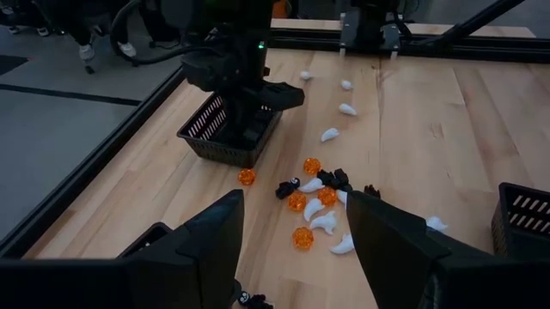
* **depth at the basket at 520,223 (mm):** 296
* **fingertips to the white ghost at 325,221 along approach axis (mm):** 177
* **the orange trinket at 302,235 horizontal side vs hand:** right
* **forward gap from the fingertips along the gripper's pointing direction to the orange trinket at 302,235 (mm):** 165
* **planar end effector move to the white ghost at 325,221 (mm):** right by 44 and down by 122
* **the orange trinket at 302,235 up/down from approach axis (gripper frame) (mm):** down by 132
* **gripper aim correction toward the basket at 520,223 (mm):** right by 251 and down by 113
